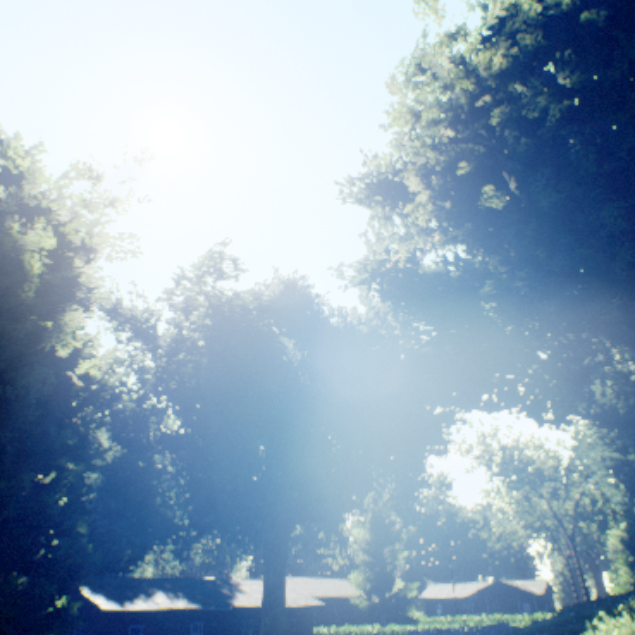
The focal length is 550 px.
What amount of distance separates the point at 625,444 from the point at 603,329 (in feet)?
49.3

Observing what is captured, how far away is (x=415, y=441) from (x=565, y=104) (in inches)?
885

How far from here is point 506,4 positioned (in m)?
18.2

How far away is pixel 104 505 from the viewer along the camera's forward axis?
118 ft

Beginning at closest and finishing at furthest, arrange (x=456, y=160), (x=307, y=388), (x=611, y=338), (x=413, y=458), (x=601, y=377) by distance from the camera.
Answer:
1. (x=611, y=338)
2. (x=456, y=160)
3. (x=601, y=377)
4. (x=307, y=388)
5. (x=413, y=458)

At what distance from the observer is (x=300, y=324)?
38529 mm

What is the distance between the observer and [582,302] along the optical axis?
967 inches

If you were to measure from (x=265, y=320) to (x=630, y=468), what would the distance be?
86.8 feet

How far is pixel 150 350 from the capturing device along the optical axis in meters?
39.0

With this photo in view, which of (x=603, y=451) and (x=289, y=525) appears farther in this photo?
(x=289, y=525)

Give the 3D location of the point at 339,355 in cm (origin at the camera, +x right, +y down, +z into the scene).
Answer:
(146, 241, 3572)

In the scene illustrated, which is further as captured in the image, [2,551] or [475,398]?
[475,398]

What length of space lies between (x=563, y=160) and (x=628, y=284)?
6.00 metres

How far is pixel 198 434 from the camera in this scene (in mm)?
42120

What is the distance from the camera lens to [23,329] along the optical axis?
675 inches

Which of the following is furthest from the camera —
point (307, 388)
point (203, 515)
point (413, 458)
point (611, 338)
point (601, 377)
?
point (413, 458)

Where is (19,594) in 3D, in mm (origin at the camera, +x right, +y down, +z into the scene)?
(-10974, 10191, 20626)

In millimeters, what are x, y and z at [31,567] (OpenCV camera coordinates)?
(-11234, 9789, 21977)

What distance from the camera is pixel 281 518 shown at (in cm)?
4061

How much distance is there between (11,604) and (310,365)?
2207 cm

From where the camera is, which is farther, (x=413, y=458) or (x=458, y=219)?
(x=413, y=458)

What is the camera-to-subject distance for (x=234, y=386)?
118 feet

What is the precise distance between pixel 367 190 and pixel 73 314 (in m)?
22.3
